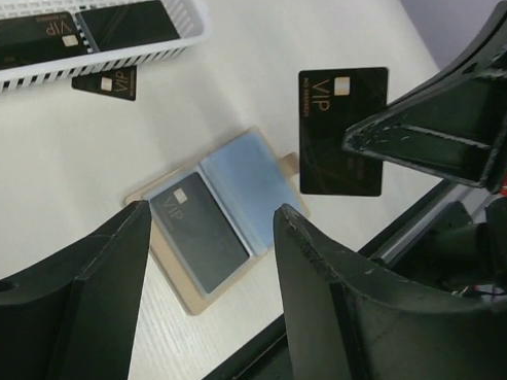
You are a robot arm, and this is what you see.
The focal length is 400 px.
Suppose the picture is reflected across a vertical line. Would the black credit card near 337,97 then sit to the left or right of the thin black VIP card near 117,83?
Left

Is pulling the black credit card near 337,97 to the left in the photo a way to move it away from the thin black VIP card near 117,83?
No

